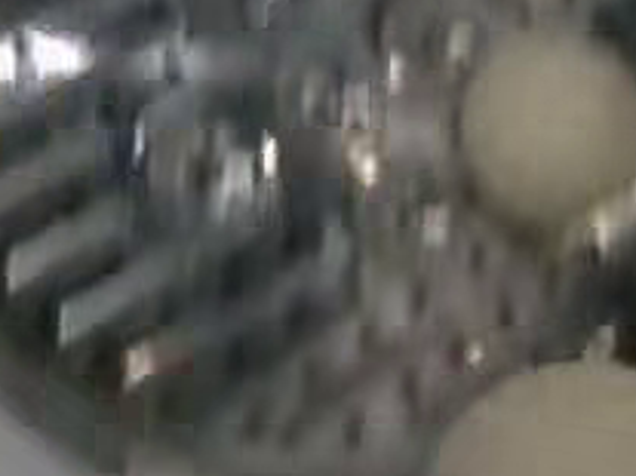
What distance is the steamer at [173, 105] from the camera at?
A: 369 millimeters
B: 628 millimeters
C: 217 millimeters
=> A
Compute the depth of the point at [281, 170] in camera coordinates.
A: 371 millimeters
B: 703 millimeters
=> A
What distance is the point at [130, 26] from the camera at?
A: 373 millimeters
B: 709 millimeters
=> A
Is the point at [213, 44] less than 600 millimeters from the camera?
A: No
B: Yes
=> B
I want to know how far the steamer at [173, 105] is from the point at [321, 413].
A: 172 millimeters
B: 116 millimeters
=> B
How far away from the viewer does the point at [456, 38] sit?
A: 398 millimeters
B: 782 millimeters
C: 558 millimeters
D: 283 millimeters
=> A
